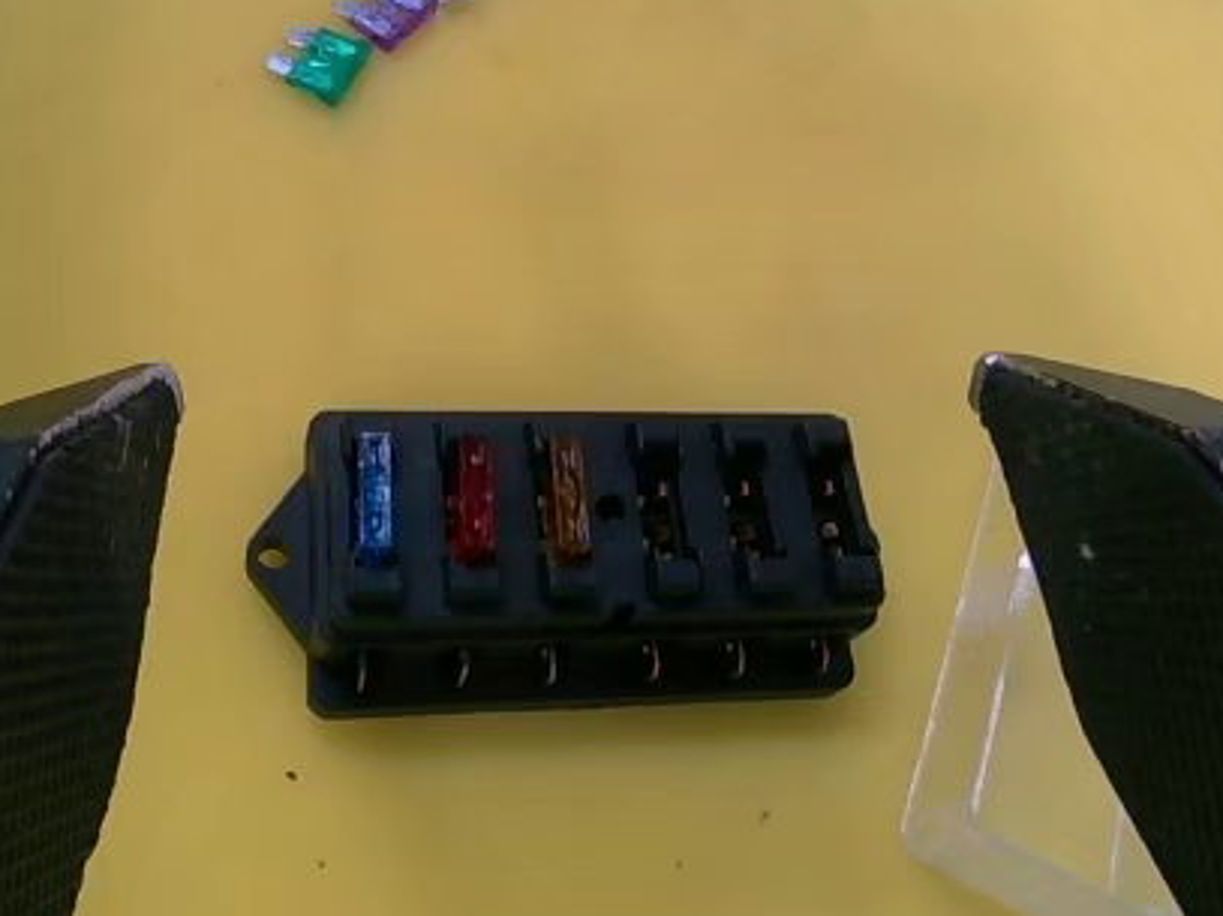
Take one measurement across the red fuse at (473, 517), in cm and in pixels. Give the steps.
Real size ≈ 2.0 cm
Opposite edges: (473, 439), (473, 566)
Apparent size = 566 − 439 = 127 px
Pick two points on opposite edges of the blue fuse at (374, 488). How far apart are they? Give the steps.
Real size ≈ 2.1 cm
Opposite edges: (374, 433), (374, 566)
Apparent size = 566 − 433 = 133 px
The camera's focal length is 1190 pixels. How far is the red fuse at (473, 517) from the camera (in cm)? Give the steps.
Depth = focal length × real size / apparent size = 1190 × 2.0 / 127 = 18.7 cm
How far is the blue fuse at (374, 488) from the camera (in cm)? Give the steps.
Depth = focal length × real size / apparent size = 1190 × 2.1 / 133 = 18.8 cm
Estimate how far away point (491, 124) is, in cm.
25.4
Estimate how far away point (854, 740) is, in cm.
20.6
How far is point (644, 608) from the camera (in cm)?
18.0
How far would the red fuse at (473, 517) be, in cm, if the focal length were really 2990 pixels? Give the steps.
Depth = focal length × real size / apparent size = 2990 × 2.0 / 127 = 47.1 cm
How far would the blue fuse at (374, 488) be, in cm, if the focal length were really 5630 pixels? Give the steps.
Depth = focal length × real size / apparent size = 5630 × 2.1 / 133 = 88.9 cm
